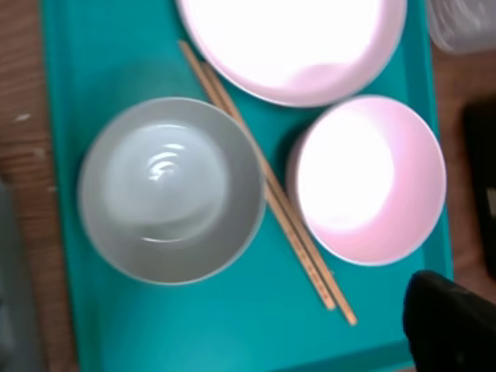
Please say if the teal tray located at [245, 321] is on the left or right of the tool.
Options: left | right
right
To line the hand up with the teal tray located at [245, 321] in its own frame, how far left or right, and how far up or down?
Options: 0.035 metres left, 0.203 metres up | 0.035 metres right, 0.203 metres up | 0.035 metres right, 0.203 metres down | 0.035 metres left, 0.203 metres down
0.035 metres right, 0.203 metres down
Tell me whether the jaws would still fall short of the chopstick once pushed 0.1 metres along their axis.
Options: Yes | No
Yes
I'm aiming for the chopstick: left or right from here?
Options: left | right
right
